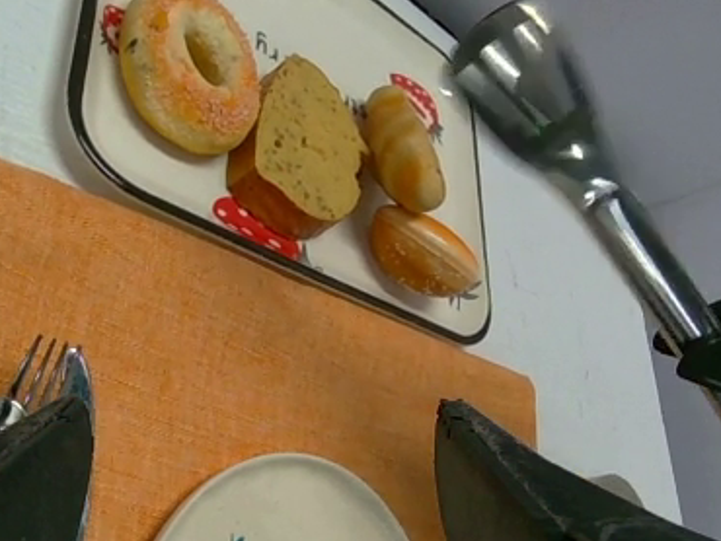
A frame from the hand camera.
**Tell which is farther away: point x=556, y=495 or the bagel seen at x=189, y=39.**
The bagel seen at x=189, y=39 is farther.

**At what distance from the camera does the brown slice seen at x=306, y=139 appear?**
I'd estimate 47.5 centimetres.

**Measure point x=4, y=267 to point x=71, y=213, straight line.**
approx 4.3 centimetres

